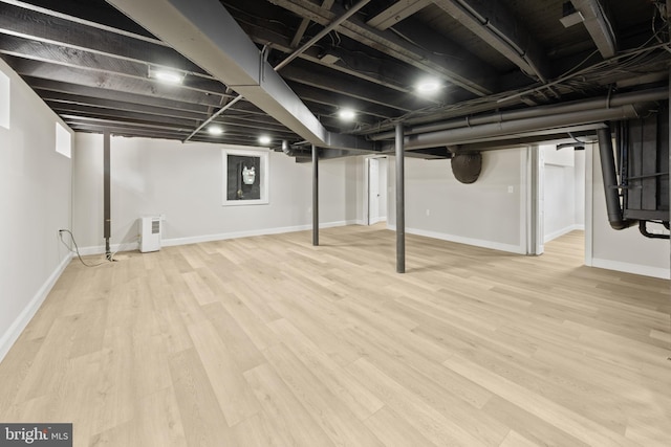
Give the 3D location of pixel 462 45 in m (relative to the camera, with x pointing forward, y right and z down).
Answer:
(2.29, 1.03, -1.45)

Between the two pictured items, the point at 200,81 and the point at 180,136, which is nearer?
the point at 200,81

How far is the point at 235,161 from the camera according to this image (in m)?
6.45

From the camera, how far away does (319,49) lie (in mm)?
2041

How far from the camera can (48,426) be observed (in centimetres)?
135

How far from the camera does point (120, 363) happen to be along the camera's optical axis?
1839 millimetres

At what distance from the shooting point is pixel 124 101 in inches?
120

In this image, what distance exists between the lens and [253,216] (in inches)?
262

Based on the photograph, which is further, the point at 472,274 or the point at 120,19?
the point at 472,274

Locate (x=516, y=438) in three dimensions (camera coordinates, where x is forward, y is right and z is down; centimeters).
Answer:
(128, 82, 98)

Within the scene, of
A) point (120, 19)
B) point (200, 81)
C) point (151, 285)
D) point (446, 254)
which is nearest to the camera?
point (120, 19)

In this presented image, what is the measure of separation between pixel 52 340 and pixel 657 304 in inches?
208

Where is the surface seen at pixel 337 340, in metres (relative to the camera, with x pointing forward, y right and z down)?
(2.12, 0.01, 0.88)

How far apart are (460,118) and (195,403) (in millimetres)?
3839

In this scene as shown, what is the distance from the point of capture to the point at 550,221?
6125 mm

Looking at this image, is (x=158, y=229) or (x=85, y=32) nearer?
(x=85, y=32)

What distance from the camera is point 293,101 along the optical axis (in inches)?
100

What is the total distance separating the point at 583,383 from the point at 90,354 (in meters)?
3.14

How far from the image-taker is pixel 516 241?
4.93 metres

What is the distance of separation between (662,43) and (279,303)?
133 inches

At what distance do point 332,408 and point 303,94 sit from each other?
9.55 feet

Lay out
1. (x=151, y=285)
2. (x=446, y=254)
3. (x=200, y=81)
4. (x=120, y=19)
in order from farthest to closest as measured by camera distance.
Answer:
(x=446, y=254) > (x=151, y=285) > (x=200, y=81) > (x=120, y=19)

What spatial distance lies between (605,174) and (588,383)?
7.61ft
